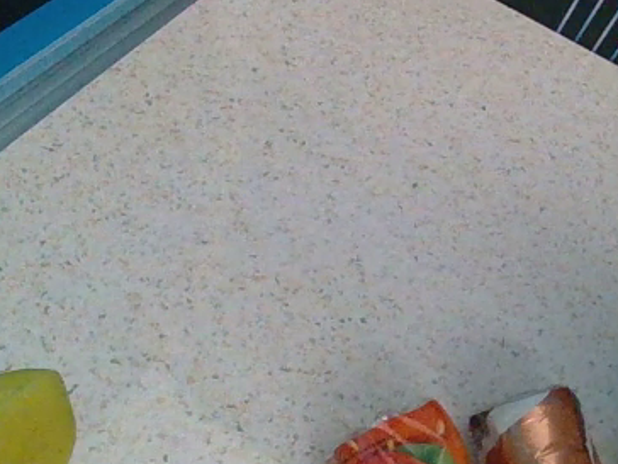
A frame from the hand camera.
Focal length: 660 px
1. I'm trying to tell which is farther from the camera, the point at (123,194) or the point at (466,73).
It would be the point at (466,73).
